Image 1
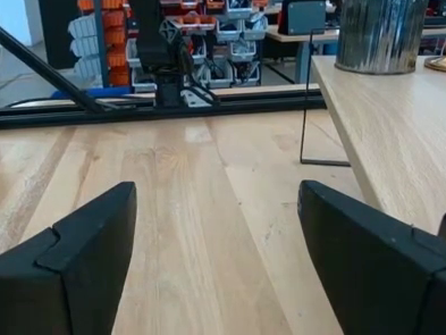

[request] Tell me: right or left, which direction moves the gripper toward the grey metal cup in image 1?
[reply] right
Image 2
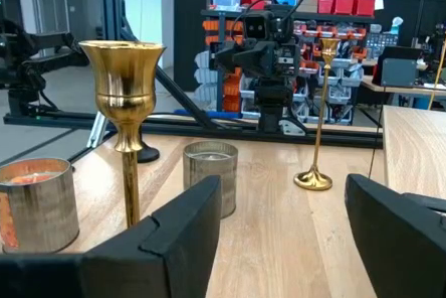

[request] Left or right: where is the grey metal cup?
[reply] left
